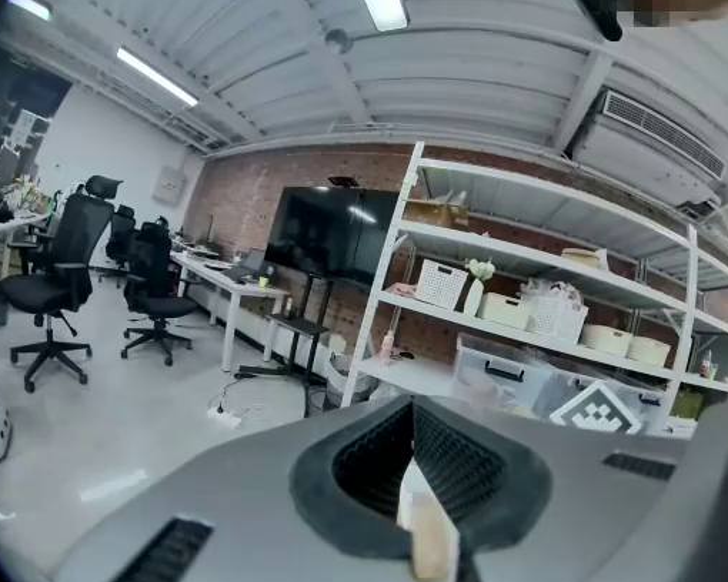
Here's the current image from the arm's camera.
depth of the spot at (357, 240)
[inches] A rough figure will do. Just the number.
60

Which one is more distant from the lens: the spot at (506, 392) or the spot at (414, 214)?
spot at (414, 214)

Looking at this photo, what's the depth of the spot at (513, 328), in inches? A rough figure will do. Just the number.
35

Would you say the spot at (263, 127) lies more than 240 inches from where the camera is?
No

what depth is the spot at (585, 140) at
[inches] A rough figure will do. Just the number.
36

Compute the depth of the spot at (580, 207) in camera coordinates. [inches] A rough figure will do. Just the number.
34

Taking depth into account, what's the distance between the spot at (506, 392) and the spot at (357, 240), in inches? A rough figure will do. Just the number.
50

